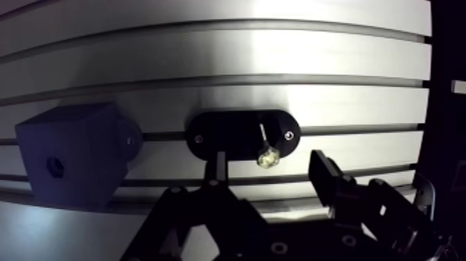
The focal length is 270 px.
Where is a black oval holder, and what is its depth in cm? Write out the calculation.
Pixel: (225, 131)
Edge pixels: (185, 137), (300, 133)
Size in pixels = √((300 − 185)² + (137 − 133)²) = 115 px
True size ≈ 10.3 cm
Depth = focal length × true size / size in pixels = 270 × 10.3 / 115 = 24.2 cm
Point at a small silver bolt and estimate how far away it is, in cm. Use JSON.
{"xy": [288, 135], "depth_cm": 23.3}
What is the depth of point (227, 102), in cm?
23.8
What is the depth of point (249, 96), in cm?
23.6
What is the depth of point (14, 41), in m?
0.214
